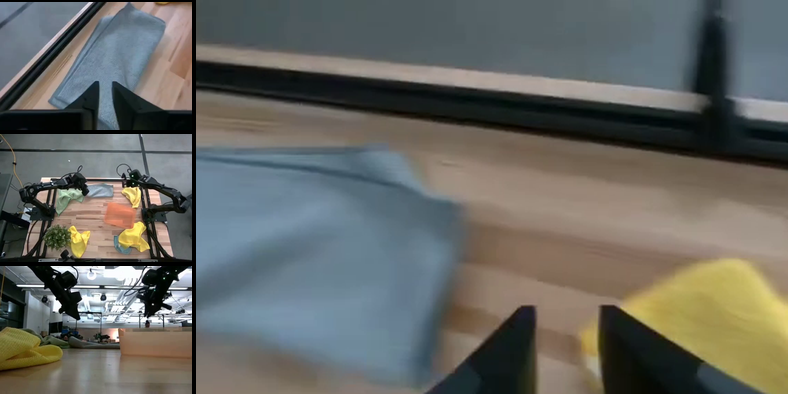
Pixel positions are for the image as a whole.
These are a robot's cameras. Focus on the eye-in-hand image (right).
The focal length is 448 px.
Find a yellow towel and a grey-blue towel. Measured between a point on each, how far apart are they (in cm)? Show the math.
Yellow towel: at (769, 337), depth ≈ 22.8 cm
Grey-blue towel: at (273, 254), depth ≈ 34.0 cm
Gap across the image ≈ 32.1 cm
Depth gap = 34.0 - 22.8 = 11.2 cm
Distance = √(gap across the image² + depth gap²) = √(32.1² + 11.2²) = 34.0 cm
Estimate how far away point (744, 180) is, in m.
0.272
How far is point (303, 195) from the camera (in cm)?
34.8
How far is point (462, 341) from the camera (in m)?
0.290
